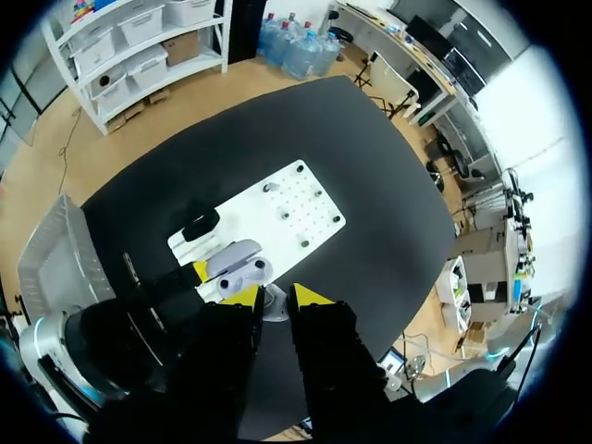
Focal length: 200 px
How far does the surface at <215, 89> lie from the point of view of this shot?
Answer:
Somewhere near 1.258 m.
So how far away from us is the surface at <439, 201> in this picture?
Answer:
The camera is 0.480 m from the surface at <439, 201>.
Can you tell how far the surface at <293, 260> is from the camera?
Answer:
The camera is 0.333 m from the surface at <293, 260>.
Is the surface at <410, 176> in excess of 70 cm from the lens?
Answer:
No
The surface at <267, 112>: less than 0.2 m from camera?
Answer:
No
